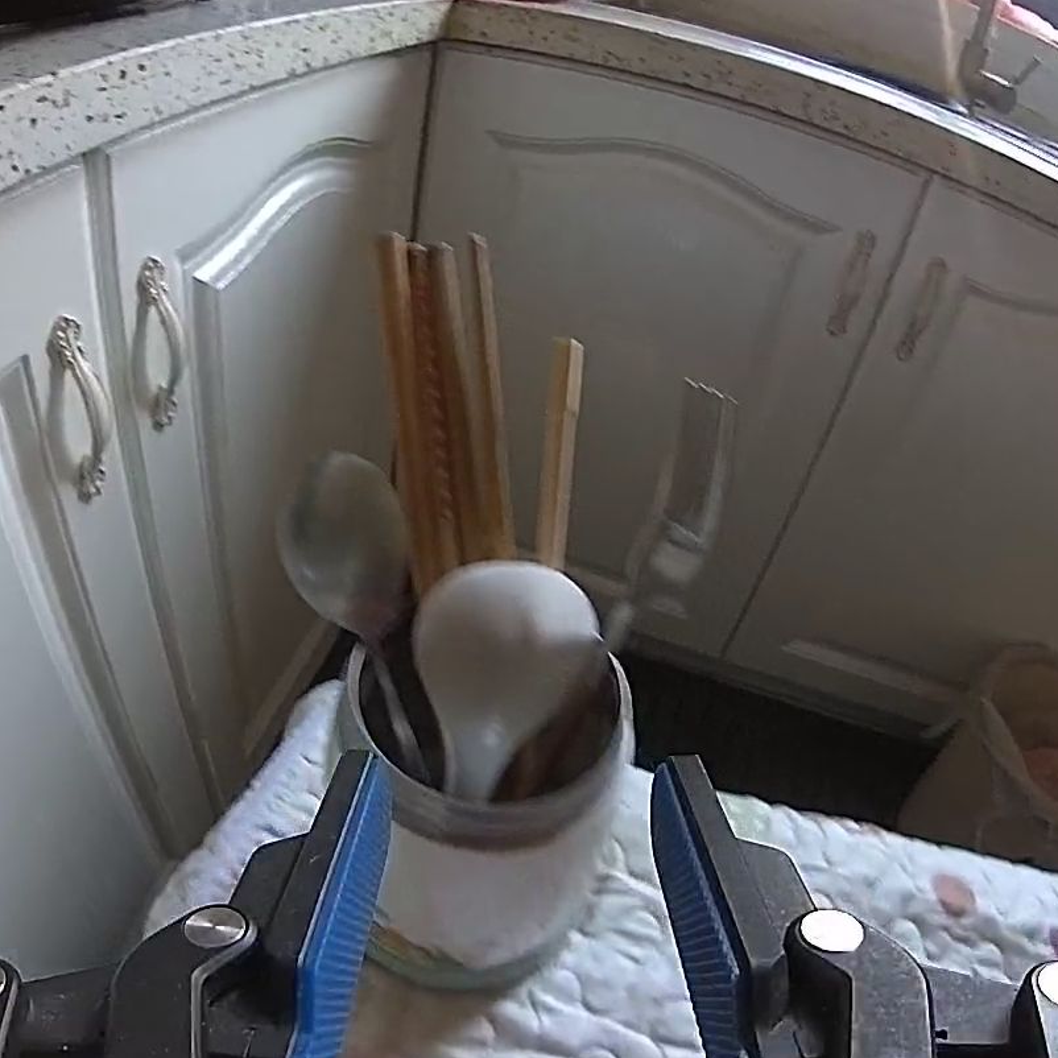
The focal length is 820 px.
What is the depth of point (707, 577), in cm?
95.4
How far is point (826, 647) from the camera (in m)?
0.969
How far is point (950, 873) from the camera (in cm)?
33.6
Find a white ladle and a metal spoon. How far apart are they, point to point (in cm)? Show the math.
White ladle: pixel (508, 636), depth ≈ 23.4 cm
Metal spoon: pixel (339, 529), depth ≈ 23.5 cm
Difference in the image plane ≈ 5.8 cm
Depth difference = 23.5 - 23.4 = 0.1 cm
Distance = √(difference in the image plane² + depth difference²) = √(5.8² + 0.1²) = 5.8 cm
